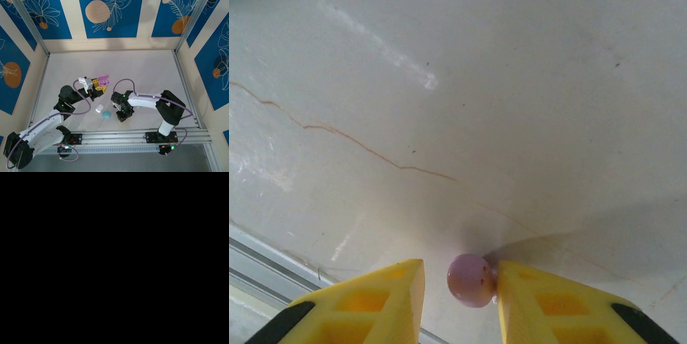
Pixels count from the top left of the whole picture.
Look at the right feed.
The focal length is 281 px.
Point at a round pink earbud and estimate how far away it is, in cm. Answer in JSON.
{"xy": [471, 279], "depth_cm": 8.9}
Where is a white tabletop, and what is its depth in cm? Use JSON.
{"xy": [515, 108], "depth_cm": 6.6}
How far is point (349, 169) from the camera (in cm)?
8.9
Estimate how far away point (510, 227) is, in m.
0.088
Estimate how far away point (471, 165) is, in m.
0.078
